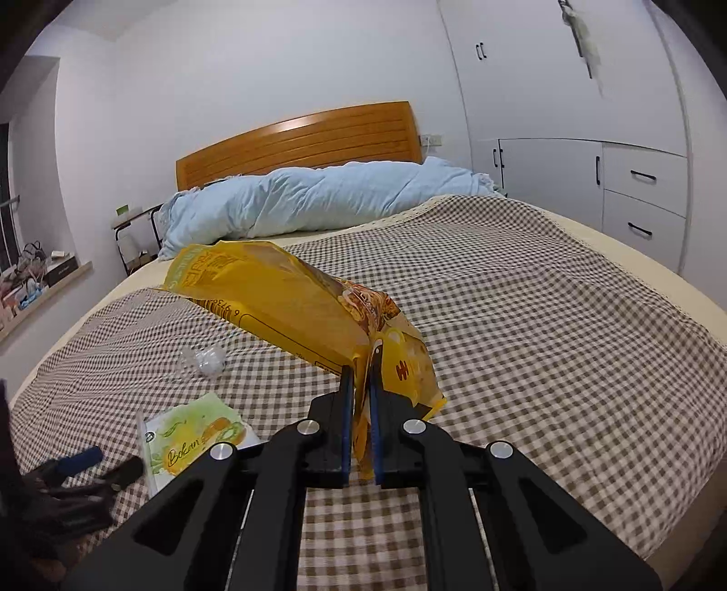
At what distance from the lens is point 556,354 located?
239 mm

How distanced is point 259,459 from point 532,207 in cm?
73.0

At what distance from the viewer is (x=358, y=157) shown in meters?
1.74

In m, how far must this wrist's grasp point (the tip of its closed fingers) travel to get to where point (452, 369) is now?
0.16

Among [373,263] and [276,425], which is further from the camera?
[373,263]

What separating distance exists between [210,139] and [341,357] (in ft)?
7.31

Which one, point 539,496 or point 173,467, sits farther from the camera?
point 173,467

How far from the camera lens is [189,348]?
37.6 centimetres

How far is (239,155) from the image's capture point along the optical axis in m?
1.65

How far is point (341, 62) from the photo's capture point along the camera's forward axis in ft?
4.80

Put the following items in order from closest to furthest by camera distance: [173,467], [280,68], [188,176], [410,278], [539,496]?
1. [539,496]
2. [173,467]
3. [410,278]
4. [280,68]
5. [188,176]

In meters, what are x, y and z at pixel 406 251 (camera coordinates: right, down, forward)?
(0.091, -0.100, 0.554)

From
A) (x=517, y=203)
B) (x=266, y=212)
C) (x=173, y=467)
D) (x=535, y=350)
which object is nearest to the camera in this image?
(x=173, y=467)

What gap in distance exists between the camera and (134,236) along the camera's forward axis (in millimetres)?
1527

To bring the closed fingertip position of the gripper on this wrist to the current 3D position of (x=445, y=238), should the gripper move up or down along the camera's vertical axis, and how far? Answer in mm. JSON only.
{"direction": "up", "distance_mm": 174}

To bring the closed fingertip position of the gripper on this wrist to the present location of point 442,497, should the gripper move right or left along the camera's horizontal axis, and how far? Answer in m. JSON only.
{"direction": "right", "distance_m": 0.017}

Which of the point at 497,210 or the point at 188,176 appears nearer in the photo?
the point at 497,210

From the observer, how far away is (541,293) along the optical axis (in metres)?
0.34

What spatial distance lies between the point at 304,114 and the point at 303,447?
6.888ft

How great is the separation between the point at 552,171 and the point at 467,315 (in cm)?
127.3

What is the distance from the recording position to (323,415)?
3.32 inches

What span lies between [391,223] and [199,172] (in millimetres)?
1709

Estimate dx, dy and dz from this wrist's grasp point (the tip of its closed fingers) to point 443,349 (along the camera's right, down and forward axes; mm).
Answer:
(87, 15, 160)

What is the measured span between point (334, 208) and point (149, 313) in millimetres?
601

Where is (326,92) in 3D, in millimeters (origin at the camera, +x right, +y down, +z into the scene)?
(-249, -1475, 1566)

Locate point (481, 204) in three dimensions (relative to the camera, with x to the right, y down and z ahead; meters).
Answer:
(0.322, -0.261, 0.672)

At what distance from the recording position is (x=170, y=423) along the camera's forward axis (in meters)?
0.23
